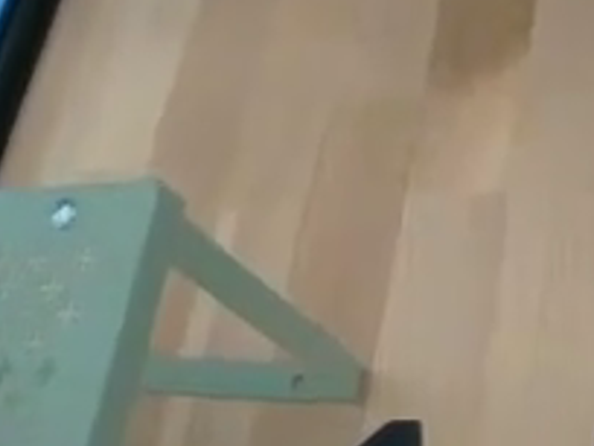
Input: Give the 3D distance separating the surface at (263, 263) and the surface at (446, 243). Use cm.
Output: about 8.7 centimetres
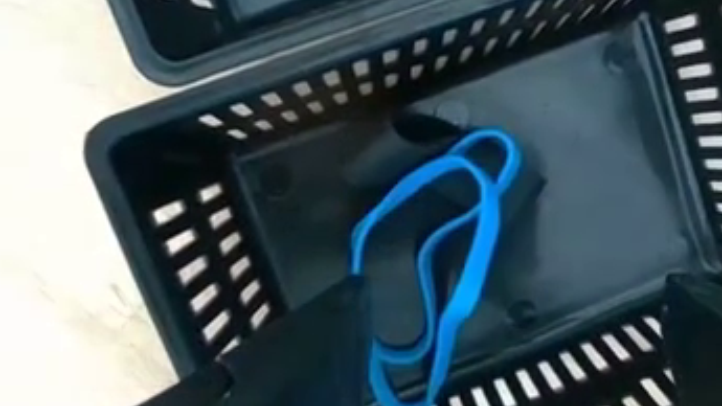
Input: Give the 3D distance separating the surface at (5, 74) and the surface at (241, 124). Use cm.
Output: about 7.1 centimetres
